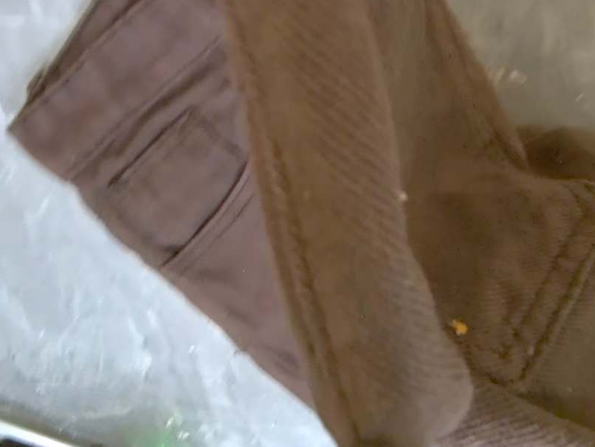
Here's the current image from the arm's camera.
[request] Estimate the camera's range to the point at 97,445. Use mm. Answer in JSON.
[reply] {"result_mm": 360}
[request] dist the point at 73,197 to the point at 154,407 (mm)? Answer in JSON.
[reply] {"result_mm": 138}
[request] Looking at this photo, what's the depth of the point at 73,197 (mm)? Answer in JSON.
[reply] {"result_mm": 284}
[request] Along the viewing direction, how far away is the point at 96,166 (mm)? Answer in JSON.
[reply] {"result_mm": 268}
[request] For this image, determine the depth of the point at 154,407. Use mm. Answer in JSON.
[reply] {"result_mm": 343}
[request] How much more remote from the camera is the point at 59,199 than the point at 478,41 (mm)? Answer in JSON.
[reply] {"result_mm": 62}
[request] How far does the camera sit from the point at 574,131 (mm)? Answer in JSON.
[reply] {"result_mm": 233}
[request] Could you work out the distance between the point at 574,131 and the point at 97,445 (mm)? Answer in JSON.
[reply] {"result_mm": 344}
